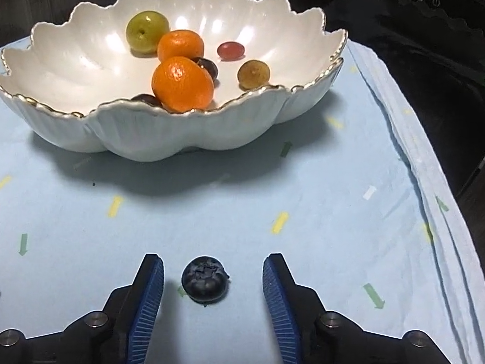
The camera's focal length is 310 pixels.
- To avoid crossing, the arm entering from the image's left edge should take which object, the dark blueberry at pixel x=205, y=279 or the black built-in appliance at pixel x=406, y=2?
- the dark blueberry
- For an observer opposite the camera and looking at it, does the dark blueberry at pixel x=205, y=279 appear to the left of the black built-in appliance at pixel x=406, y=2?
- no
